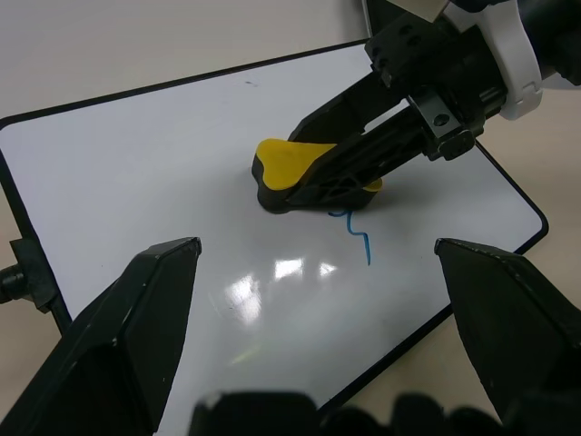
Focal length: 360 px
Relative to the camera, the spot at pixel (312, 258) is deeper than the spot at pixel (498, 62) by 2 inches.
